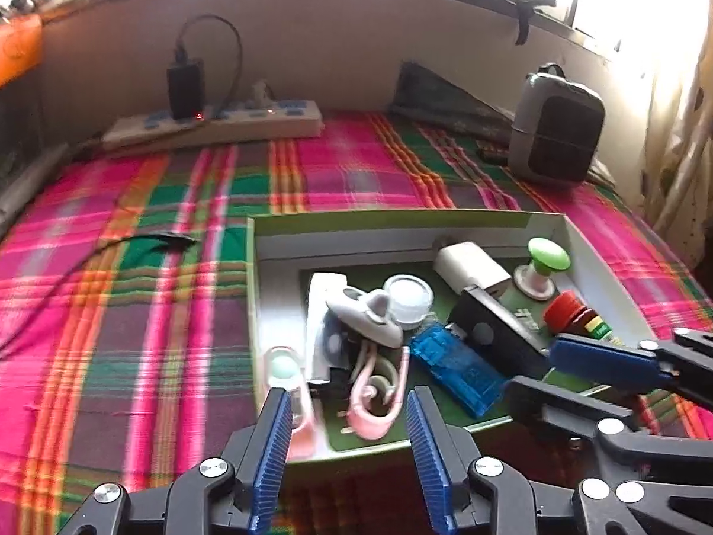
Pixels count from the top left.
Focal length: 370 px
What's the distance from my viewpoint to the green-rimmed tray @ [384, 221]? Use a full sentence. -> The green-rimmed tray @ [384, 221] appears at a camera distance of 22.8 centimeters.
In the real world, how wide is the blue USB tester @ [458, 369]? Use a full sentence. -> The physical width of the blue USB tester @ [458, 369] comes out to 2.4 centimeters.
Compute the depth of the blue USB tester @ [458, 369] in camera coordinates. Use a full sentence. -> In this image, the depth of the blue USB tester @ [458, 369] is roughly 17.1 centimeters.
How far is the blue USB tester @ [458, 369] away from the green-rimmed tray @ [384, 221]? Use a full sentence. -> The actual distance between the blue USB tester @ [458, 369] and the green-rimmed tray @ [384, 221] is close to 10.6 centimeters.
